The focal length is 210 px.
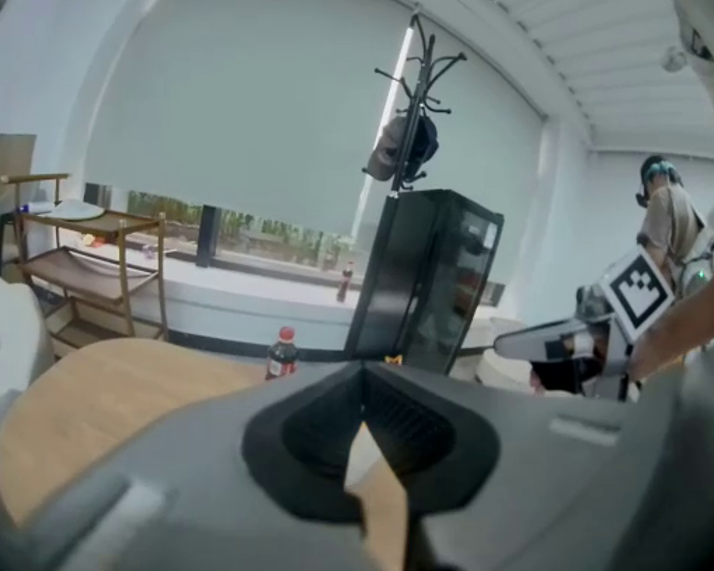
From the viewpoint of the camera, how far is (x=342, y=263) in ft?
4.467

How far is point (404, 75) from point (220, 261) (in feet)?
5.212

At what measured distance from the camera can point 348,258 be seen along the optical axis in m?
1.346

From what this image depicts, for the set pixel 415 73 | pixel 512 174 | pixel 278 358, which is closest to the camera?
pixel 278 358

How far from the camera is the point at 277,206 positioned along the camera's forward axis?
1.001 meters

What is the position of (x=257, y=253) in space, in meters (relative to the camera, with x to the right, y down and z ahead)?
(-0.598, -0.184, 1.178)

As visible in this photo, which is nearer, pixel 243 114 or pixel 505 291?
pixel 243 114

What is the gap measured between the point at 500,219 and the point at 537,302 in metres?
1.513

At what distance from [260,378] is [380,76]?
1534 mm

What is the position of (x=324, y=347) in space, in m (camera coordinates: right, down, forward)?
(-0.180, 0.351, 1.176)

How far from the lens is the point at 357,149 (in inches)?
39.90

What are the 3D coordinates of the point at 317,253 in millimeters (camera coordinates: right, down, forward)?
(-246, -200, 1289)

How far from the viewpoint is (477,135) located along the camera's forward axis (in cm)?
119.2

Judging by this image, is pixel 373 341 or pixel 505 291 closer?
pixel 373 341

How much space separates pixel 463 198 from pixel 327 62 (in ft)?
3.450

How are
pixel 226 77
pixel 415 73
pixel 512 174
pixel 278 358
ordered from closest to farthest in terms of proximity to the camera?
pixel 278 358
pixel 226 77
pixel 415 73
pixel 512 174

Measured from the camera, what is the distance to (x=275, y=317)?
1013 mm

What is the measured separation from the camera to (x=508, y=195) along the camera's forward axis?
4.872ft

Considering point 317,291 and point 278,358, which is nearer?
point 278,358

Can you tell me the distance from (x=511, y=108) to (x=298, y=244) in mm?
2119

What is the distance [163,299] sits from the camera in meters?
0.679

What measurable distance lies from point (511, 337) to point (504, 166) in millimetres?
1884

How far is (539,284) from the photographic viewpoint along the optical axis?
5.449 ft
